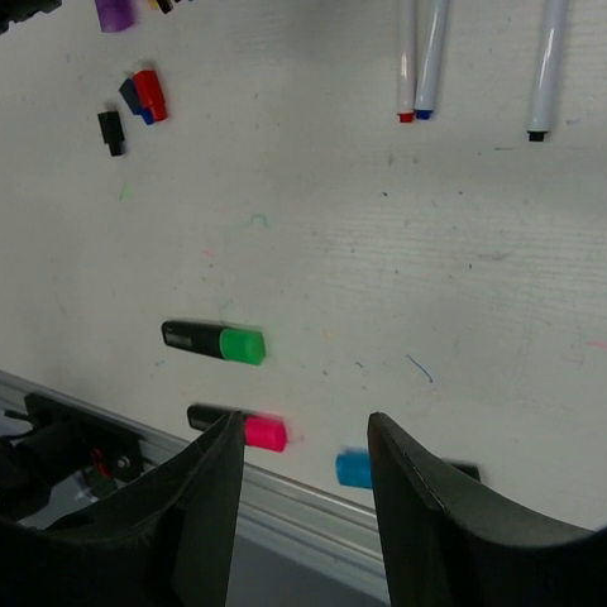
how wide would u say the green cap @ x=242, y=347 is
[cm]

2.4 cm

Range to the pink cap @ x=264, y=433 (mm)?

412 mm

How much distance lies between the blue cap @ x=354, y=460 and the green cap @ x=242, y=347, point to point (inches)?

4.8 in

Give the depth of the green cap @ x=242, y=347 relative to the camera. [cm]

38.8 cm

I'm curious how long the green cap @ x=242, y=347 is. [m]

0.038 m

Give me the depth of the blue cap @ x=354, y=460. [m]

0.375 m

